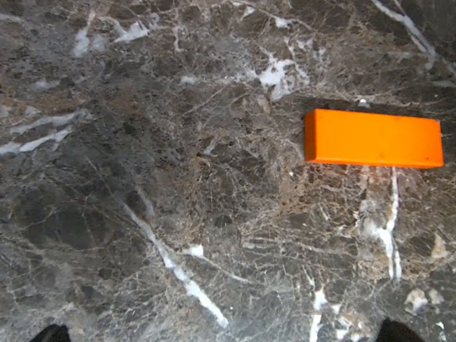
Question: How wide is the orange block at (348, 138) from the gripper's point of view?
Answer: 1.2 in

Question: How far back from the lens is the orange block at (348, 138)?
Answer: 7.5 in

